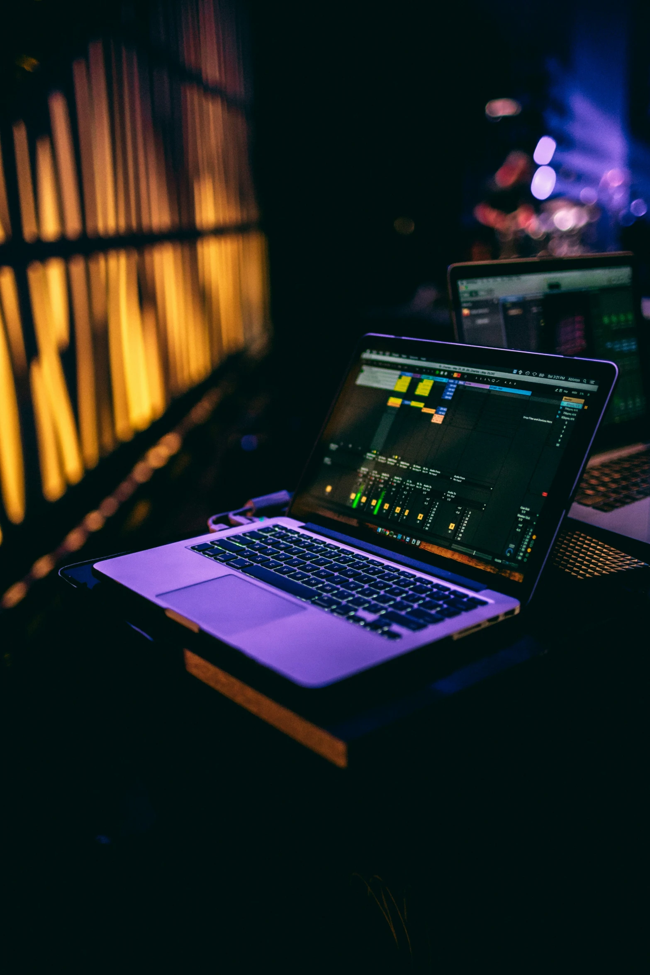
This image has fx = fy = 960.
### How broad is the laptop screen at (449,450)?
~0.260m

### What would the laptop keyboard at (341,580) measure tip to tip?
~0.234m

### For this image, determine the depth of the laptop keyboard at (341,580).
~0.751m

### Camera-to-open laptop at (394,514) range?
~0.835m

